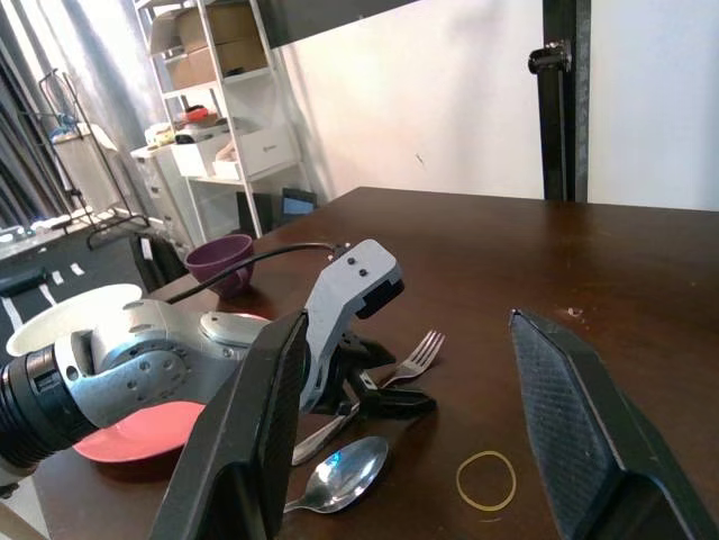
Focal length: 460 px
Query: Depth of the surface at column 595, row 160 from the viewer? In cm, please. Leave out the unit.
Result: 72.1
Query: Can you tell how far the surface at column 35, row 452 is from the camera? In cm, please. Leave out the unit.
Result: 24.1
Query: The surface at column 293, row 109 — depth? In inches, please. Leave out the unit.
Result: 58.7
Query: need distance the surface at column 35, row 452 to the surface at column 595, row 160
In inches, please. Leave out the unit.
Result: 30.7
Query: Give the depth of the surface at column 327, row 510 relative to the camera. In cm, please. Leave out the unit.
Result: 29.6
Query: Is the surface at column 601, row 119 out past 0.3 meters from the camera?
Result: yep
